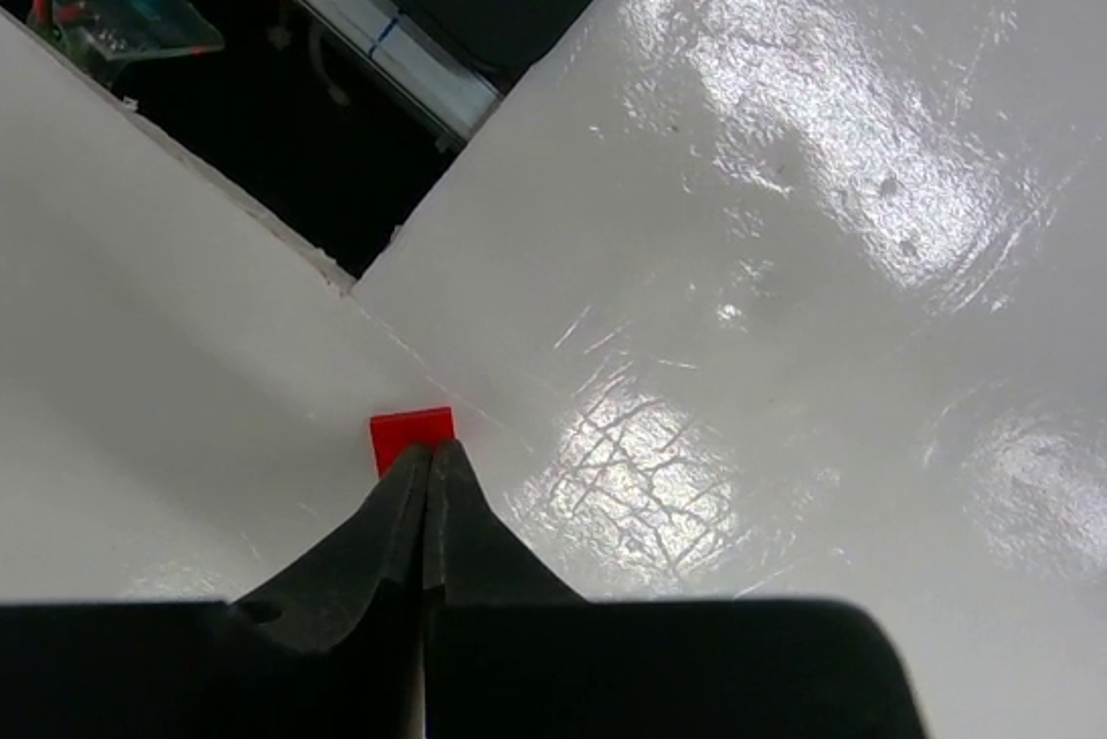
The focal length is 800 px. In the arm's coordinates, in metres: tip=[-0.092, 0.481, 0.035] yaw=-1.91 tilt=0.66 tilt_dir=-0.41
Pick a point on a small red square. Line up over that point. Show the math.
Small red square: pixel (415, 426)
Going straight down, the gripper lands at: (434, 441)
Gap right in the image ≈ -0.004 m
Gap up in the image ≈ 0.004 m
Image right, in the arm's axes = (cos(yaw), sin(yaw)) = (cos(-1.91), sin(-1.91)) = (-0.333, -0.943)
Image up, in the arm's axes = (-sin(yaw), cos(yaw)) = (0.943, -0.333)
Move = gap right * image right + gap up * image up = -0.004 * (-0.333, -0.943) + 0.004 * (0.943, -0.333) = (0.005, 0.002) m
Goal = tip + move = (-0.092, 0.481) + (0.005, 0.002) = (-0.087, 0.483) m
Distance to move = sqrt(0.005^2 + 0.002^2) = 0.005 m
Lined up before the move (within 0.02 m)? 0.005 < 0.02, so yes
